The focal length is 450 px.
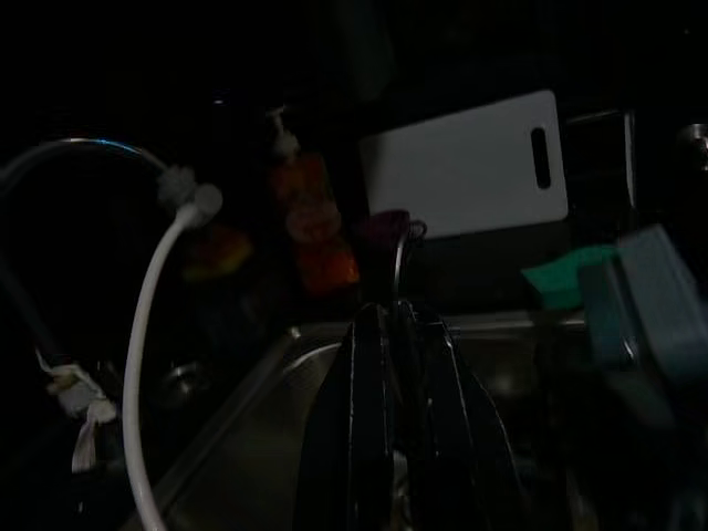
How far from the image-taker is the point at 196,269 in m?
0.536

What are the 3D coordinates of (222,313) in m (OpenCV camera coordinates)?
(-0.166, 0.064, 0.549)

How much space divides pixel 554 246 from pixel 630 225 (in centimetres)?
9.0

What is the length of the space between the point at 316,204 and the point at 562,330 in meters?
0.342

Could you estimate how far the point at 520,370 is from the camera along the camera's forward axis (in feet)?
1.592

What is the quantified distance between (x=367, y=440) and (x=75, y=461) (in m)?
0.405

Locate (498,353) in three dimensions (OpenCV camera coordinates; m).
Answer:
(0.157, 0.104, 0.503)

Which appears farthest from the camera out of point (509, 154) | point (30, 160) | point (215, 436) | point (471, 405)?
point (509, 154)

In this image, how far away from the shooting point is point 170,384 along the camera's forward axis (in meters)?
0.501

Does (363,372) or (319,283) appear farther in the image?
(319,283)

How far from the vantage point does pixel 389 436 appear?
0.224 feet

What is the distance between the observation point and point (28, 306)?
1.148ft

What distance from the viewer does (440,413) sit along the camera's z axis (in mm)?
72

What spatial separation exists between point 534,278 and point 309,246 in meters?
0.294

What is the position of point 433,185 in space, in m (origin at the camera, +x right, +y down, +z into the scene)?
(0.114, -0.117, 0.688)

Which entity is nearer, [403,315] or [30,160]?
[403,315]

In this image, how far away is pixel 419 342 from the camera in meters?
0.086

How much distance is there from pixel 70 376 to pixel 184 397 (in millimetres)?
144

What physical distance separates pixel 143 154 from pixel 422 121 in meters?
0.406

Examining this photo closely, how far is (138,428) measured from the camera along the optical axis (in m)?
0.302

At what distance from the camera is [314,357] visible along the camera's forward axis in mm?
570

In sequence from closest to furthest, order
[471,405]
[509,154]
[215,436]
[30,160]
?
1. [471,405]
2. [30,160]
3. [215,436]
4. [509,154]

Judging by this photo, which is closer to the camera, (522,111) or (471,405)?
(471,405)
